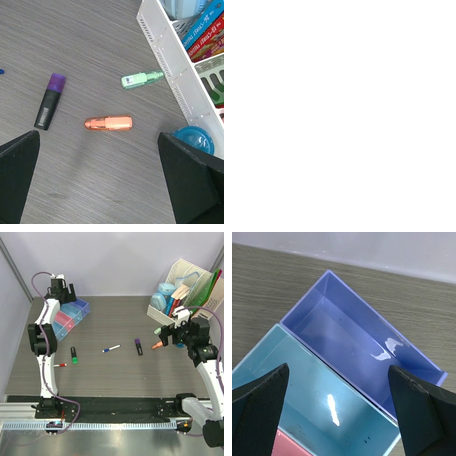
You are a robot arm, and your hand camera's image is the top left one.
the white rack at (169, 53) depth from viewpoint:
37.4 centimeters
nearer to lens (the blue roll at (194, 139) / the pale green highlighter at (142, 79)):
The blue roll
estimated depth of point (211, 52):
35.4 centimeters
estimated depth of the purple highlighter at (50, 101):
36.3 centimeters
closer to viewer point (26, 22) vs point (122, 214):
Point (122, 214)
depth of the orange highlighter at (108, 123):
36.8 centimeters
point (123, 197) depth:
35.8 centimeters
